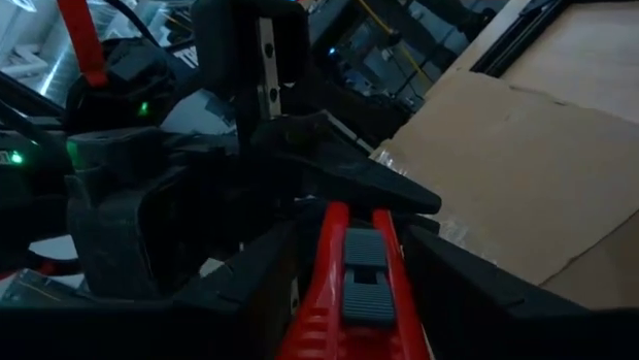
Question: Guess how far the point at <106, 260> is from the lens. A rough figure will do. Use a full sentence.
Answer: The camera sees the point at <106, 260> at a depth of 13 cm.

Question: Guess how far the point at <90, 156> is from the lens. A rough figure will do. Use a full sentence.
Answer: The camera sees the point at <90, 156> at a depth of 13 cm.

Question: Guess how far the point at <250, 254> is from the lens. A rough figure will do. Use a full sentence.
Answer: The camera sees the point at <250, 254> at a depth of 8 cm.

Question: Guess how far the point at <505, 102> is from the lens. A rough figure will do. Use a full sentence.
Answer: The camera sees the point at <505, 102> at a depth of 33 cm.

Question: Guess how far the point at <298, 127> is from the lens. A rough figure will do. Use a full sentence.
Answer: The camera sees the point at <298, 127> at a depth of 15 cm.

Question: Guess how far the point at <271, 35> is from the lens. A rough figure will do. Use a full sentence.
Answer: The camera sees the point at <271, 35> at a depth of 16 cm.

